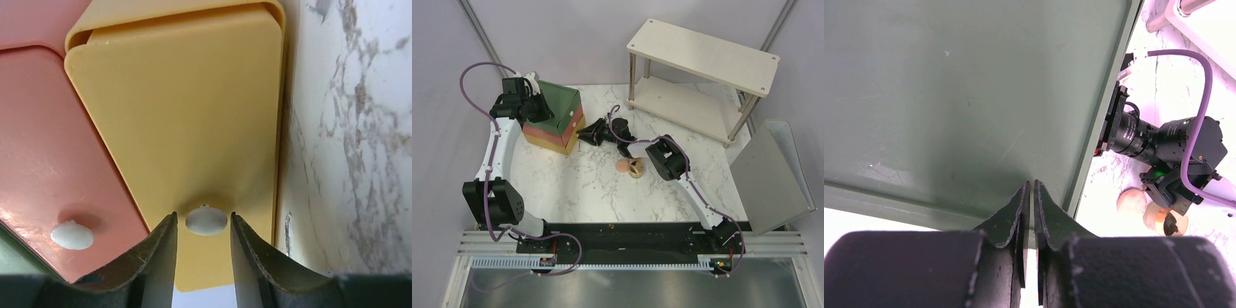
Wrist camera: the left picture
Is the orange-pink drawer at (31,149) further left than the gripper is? Yes
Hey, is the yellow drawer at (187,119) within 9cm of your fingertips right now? Yes
